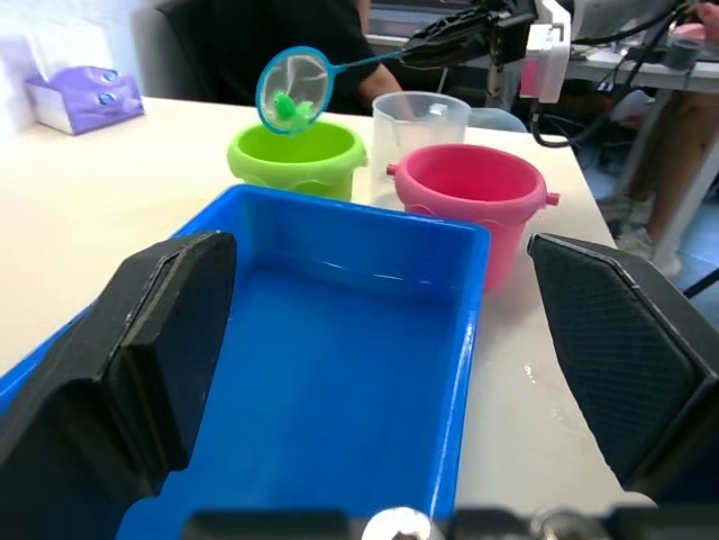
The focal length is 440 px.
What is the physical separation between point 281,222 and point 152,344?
0.284 m

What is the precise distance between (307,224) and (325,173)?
1.78 inches

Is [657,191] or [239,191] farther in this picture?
[657,191]

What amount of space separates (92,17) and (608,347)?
928 mm

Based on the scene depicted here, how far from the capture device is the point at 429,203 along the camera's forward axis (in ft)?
1.031

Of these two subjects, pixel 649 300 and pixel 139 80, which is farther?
pixel 139 80

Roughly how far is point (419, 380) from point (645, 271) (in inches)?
8.69

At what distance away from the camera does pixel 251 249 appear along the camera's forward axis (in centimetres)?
35.5

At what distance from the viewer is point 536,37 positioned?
1.110 ft

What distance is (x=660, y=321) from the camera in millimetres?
61

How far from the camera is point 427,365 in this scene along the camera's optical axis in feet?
0.952

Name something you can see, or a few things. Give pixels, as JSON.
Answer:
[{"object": "clear see-through plastic measuring cup", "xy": [419, 120]}]

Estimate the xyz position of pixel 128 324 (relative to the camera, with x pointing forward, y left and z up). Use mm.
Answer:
(60, 31, -8)

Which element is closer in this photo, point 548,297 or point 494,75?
point 548,297

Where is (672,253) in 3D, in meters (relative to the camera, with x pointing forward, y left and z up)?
(1.304, -0.938, 0.037)

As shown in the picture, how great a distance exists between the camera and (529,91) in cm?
36.1

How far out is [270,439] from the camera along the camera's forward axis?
242 millimetres

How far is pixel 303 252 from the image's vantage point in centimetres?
34.7
